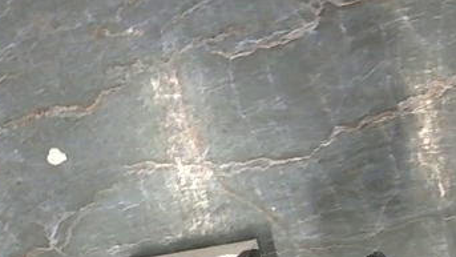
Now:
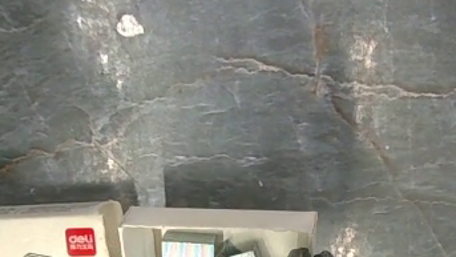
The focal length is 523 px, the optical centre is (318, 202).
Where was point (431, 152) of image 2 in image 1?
[311, 205]
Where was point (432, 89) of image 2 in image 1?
[296, 154]
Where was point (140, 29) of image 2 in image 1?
[64, 157]
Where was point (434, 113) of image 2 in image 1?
[303, 173]
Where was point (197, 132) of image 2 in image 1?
[123, 225]
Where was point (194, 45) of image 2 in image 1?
[104, 160]
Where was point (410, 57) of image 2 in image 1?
[269, 133]
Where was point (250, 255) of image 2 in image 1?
out of view
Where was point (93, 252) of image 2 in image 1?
out of view
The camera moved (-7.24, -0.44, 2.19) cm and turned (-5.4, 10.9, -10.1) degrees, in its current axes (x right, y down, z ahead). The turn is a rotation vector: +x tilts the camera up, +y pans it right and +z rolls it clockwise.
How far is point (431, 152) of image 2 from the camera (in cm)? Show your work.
In image 1: (311, 205)
Lens distortion: small
With the camera's turn undone = (311, 205) rotated by (5.4, -10.9, 10.1) degrees = (214, 145)
Shift in x = 214 - 431 = -217 px
Pixels from centre = 214 - 318 = -104 px
Depth = (focal length * move right - pixels from centre * move ahead) / shift = (523 * (-7.24) - (-104) * 2.19) / (-217) = (-3786.52 - (-227.76)) / (-217) = -3558.76 / (-217) = 16.4 cm
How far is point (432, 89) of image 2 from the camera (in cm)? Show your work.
In image 1: (296, 154)
Lens distortion: small
With the camera's turn undone = (296, 154) rotated by (5.4, -10.9, 10.1) degrees = (207, 90)
Shift in x = 207 - 432 = -225 px
Pixels from centre = 207 - 318 = -111 px
Depth = (focal length * move right - pixels from centre * move ahead) / shift = (523 * (-7.24) - (-111) * 2.19) / (-225) = (-3786.52 - (-243.09)) / (-225) = -3543.43 / (-225) = 15.7 cm
